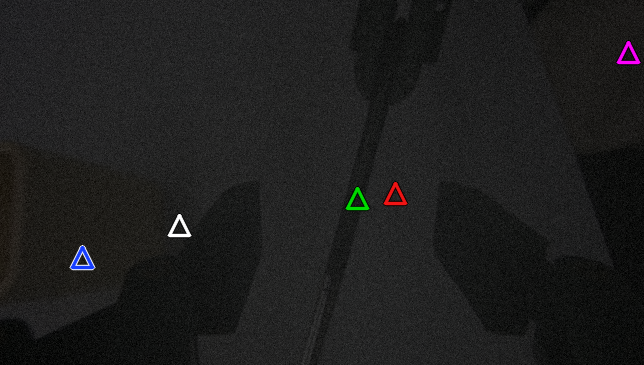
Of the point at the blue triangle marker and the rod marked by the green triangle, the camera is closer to the rod marked by the green triangle.
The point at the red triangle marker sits 230mm from the camera.
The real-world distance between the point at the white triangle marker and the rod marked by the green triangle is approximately 201mm.
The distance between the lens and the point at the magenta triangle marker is 217mm.
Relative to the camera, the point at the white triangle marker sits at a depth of 265mm.
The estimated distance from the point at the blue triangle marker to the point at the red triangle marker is 194mm.
